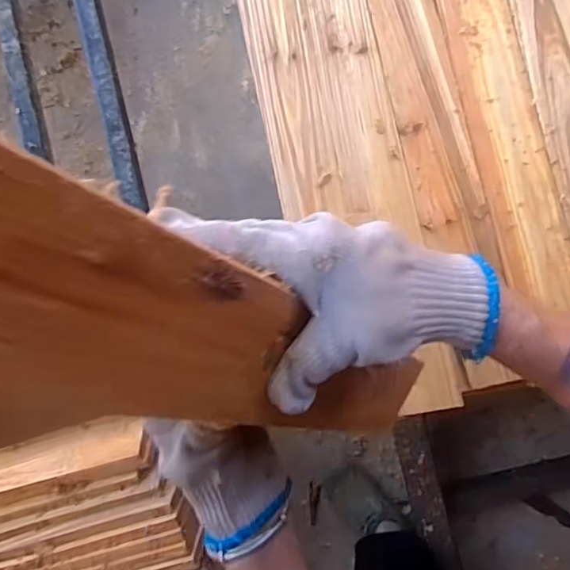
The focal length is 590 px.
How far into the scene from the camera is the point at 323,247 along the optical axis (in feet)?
0.956

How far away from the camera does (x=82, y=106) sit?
1298mm

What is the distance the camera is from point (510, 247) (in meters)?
0.582

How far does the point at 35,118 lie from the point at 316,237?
39.02 inches

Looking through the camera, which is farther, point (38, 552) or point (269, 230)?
point (38, 552)

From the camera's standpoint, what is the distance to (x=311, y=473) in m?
1.190

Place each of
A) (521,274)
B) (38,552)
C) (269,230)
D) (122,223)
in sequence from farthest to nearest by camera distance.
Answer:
(38,552) → (521,274) → (269,230) → (122,223)

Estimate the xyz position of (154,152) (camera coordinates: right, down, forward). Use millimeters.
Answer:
(-272, -288, 1264)

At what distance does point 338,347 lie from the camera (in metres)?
0.294

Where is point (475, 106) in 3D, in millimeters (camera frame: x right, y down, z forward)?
(203, -191, 590)

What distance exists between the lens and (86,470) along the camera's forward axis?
3.213ft

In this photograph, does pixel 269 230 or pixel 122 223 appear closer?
pixel 122 223

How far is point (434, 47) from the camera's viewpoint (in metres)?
0.598

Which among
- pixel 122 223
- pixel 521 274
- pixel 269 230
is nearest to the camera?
pixel 122 223

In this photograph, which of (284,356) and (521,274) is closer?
(284,356)

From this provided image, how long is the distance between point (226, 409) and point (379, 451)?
0.924m

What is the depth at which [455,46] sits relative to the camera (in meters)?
0.593

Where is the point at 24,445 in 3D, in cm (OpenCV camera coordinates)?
(-40.5, 24.8, 100.6)

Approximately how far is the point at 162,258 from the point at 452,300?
0.513 ft

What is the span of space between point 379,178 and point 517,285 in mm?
182

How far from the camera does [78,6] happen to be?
1.073 meters

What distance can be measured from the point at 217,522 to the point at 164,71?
107.0 centimetres

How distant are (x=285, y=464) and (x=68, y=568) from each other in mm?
403
